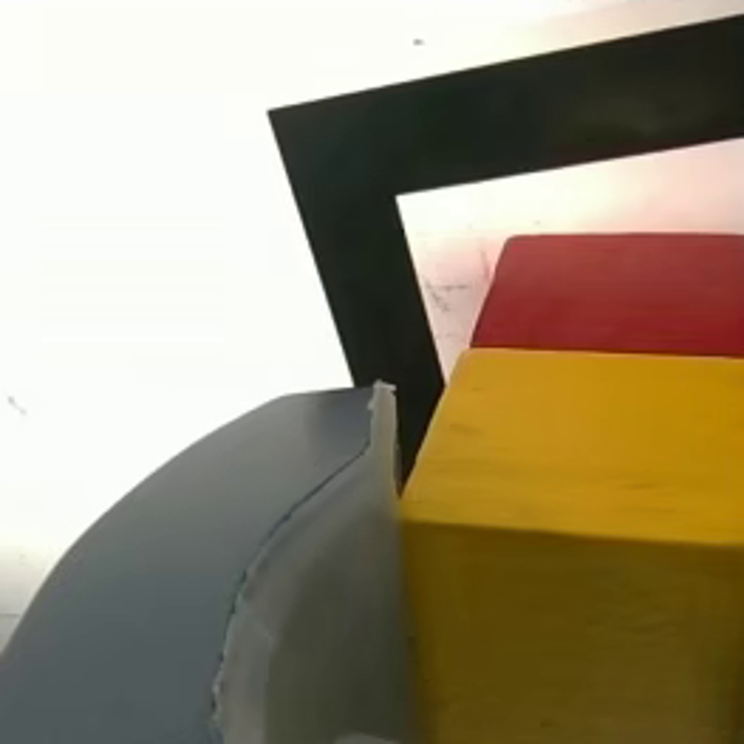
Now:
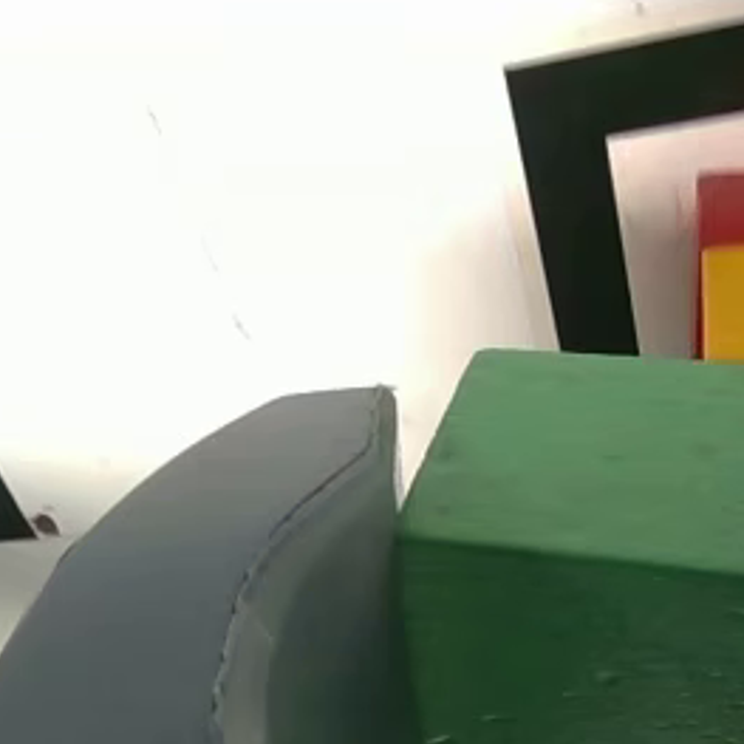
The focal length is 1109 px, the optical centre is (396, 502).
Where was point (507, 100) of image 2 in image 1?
[277, 150]
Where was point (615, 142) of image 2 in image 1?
[407, 204]
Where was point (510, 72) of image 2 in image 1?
[276, 116]
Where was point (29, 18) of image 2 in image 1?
out of view
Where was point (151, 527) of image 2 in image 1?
on the gripper
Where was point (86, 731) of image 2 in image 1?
on the gripper
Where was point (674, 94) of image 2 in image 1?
[470, 146]
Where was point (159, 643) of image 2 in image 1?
on the gripper
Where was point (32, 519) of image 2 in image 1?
out of view
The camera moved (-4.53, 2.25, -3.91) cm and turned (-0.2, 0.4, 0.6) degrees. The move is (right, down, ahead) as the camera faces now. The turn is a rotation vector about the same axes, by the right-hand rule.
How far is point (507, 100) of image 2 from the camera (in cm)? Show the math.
Same point in image 1: (277, 150)
Lens distortion: small
Corrected for the turn = (277, 150) rotated by (0.2, -0.4, -0.6) degrees = (265, 147)
Parallax in x = 265 - 507 = -242 px
Pixels from centre = 265 - 396 = -131 px
Depth = (focal length * move right - pixels from centre * move ahead) / parallax = (1109 * (-4.53) - (-131) * (-3.91)) / (-242) = (-5023.77 - 512.21) / (-242) = -5535.98 / (-242) = 22.9 cm
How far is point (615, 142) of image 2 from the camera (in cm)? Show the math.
Same point in image 1: (407, 204)
Lens distortion: small
Corrected for the turn = (407, 204) rotated by (0.2, -0.4, -0.6) degrees = (396, 200)
Parallax in x = 396 - 615 = -219 px
Pixels from centre = 396 - 396 = 0 px
Depth = (focal length * move right - pixels from centre * move ahead) / parallax = (1109 * (-4.53) - 0 * (-3.91)) / (-219) = (-5023.77 - 0) / (-219) = -5023.77 / (-219) = 22.9 cm
